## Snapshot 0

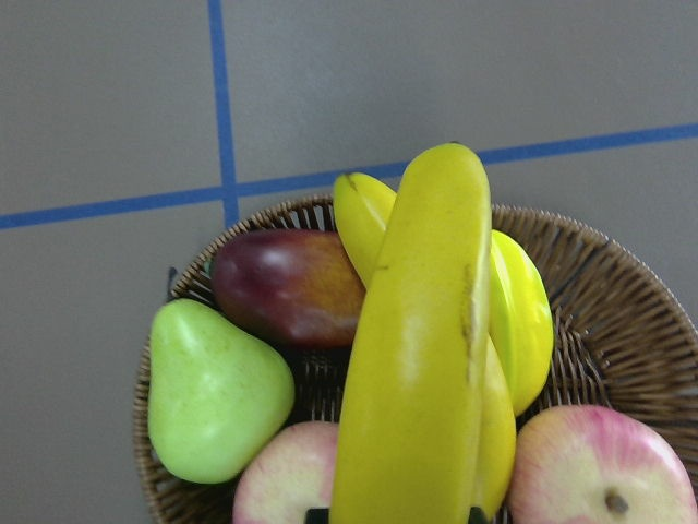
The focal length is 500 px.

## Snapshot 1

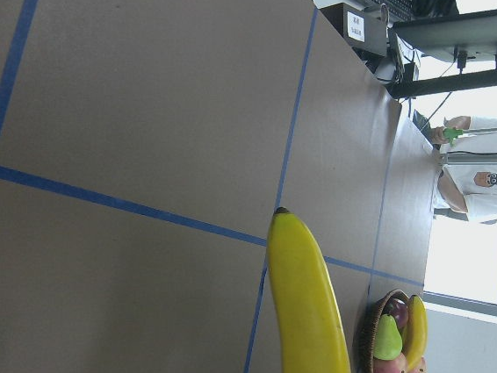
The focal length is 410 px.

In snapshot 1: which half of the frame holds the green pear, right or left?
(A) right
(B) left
(A)
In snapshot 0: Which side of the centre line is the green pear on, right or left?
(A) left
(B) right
(A)
